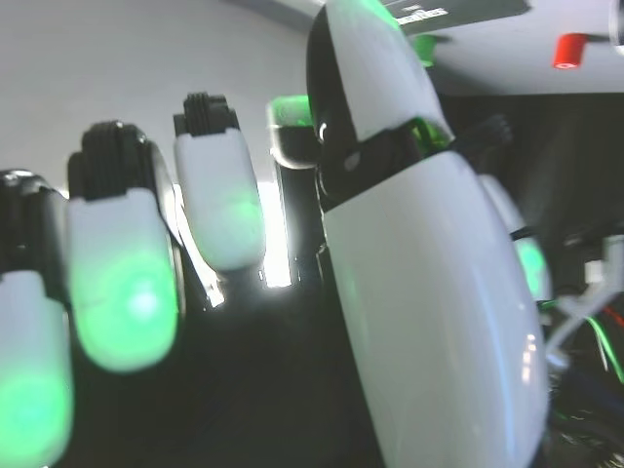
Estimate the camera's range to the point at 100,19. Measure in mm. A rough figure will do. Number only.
280
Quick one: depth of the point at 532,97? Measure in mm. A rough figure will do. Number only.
575
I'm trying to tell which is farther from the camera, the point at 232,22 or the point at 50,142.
point at 232,22
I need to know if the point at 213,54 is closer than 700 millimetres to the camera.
Yes
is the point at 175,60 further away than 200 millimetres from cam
Yes
